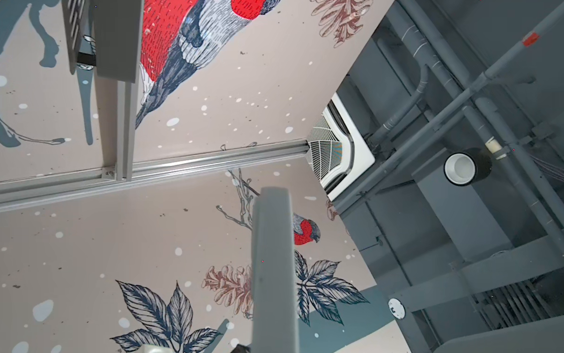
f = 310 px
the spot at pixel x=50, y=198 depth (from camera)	62.2 centimeters
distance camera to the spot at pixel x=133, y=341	55.4 centimeters
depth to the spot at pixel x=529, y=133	224.5 centimeters
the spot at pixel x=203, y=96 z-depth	64.8 centimeters
